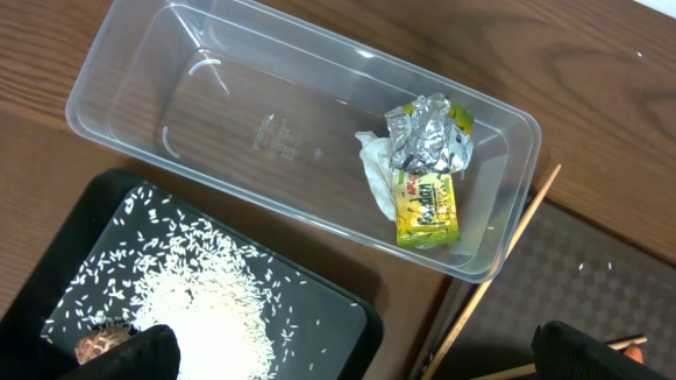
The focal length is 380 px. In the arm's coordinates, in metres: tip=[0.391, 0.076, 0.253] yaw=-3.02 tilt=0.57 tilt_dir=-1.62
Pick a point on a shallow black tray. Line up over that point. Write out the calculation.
Shallow black tray: pixel (25, 360)
Where the gripper would land: (325, 276)
Error right in the picture ~ -0.250 m
Error up in the picture ~ -0.072 m
Picture right, in the arm's axes = (cos(yaw), sin(yaw)) = (cos(-3.02), sin(-3.02)) = (-0.993, -0.121)
Picture up, in the arm's axes = (-sin(yaw), cos(yaw)) = (0.121, -0.993)
Move = error right * picture right + error up * picture up = -0.250 * (-0.993, -0.121) + (-0.072) * (0.121, -0.993) = (0.240, 0.102) m
Goal = tip + move = (0.391, 0.076) + (0.240, 0.102) = (0.631, 0.178) m
Distance to move = sqrt(0.240**2 + 0.102**2) = 0.261 m
Lined up to begin with (within 0.02 m)? 0.261 >= 0.02, so no
